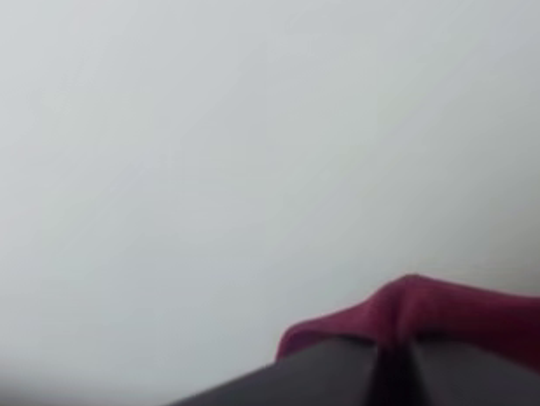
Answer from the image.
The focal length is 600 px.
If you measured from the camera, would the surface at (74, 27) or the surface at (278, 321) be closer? the surface at (74, 27)
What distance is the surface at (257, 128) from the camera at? 322 mm
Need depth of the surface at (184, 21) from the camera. 302 mm
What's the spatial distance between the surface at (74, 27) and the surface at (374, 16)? 162 mm
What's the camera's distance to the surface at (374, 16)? 293 mm
